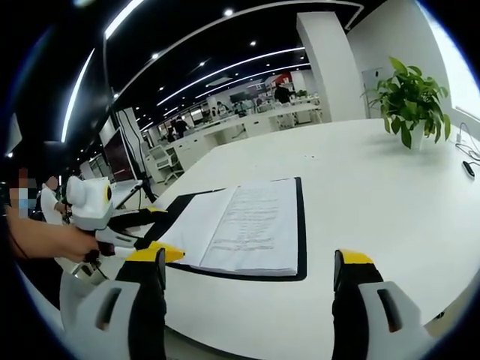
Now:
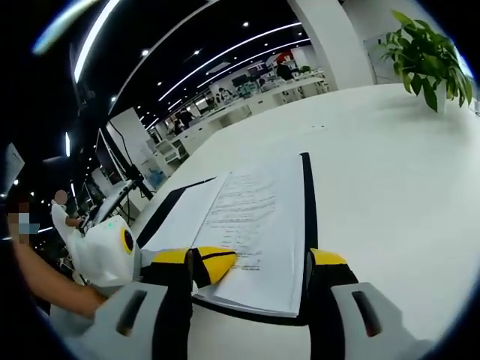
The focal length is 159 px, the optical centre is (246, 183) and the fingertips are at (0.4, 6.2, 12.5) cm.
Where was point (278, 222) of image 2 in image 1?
[280, 223]
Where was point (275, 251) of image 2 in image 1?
[278, 248]
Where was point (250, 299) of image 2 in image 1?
[263, 267]
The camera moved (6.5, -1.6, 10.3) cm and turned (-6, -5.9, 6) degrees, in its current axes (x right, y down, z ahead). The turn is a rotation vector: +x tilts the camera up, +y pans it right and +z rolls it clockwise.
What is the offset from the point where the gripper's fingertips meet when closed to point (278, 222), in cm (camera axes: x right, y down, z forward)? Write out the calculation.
In image 1: (280, 223)
Lens distortion: small
With the camera's turn undone = (280, 223) rotated by (6, 5.9, -6) degrees = (300, 202)
Disparity in x = 300 − 278 = 22 px
Pixels from centre = 300 − 246 = 54 px
Depth = (focal length × move right − pixels from centre × move ahead) ÷ disparity = (159 × 6.5 − 54 × 10.3) ÷ 22 = (1033.5 − 556.2) ÷ 22 = 477.3 ÷ 22 = 21.7 cm
Right of the camera ≈ 4.5 cm
Down from the camera ≈ 5.6 cm
From the fingertips = (right, down, depth) − fingertips = (4.5, 5.6, 21.7) − (0.4, 6.2, 12.5) = (4.1, -0.6, 9.2) cm
Would the fingertips close on that exact spot? no
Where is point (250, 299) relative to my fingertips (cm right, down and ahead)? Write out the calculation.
In image 1: (263, 267)
Lens distortion: too large to triangulate
Estimated depth ≈ 13.3 cm
Right of the camera ≈ 0.5 cm
Down from the camera ≈ 12.1 cm
From the fingertips = (right, down, depth) − fingertips = (0.5, 12.1, 13.3) − (0.4, 6.2, 12.5) = (0.1, 5.9, 0.8) cm
Would the fingertips close on that exact spot? no
